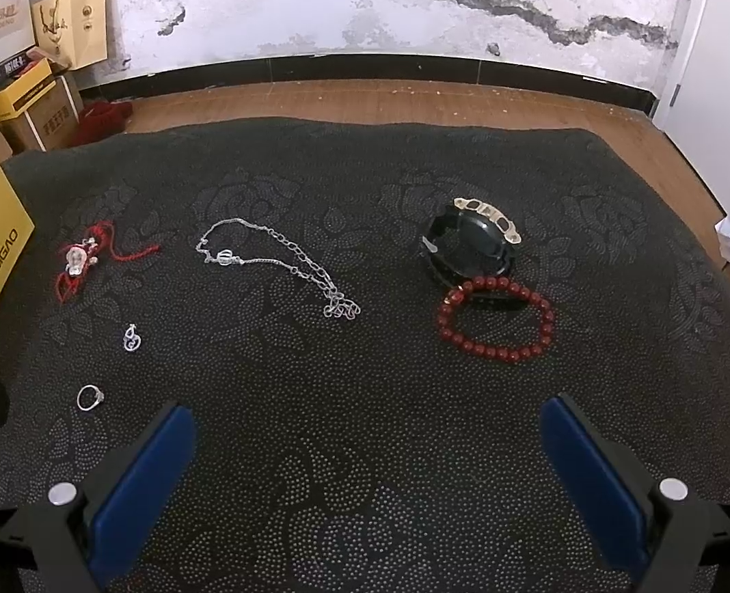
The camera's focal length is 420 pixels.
0.6 meters: is pixel (554, 139) farther than that from the camera? True or false? false
Where along the depth axis is pixel (155, 13), counting from the camera, in m? Tell me briefly. 1.171 meters from the camera.
Checking: how far is pixel (474, 379) from pixel (554, 139), in m? Tell me briefly. Approximately 0.320 meters.
Based on this photo, what's the distance between pixel (490, 89) and pixel (155, 13), in m? Tell me briefly. 1.325 meters or so.
ok so pixel (145, 86) and pixel (499, 268), which one is further away from the camera in this shot
Answer in a sentence. Pixel (145, 86) sits farther back.
How far is pixel (490, 89) from where the picture was taken, in m? Tell me briefly. Depth: 1.414 meters.
Is pixel (474, 379) less than 0.6 meters out from the lens? True or false? true
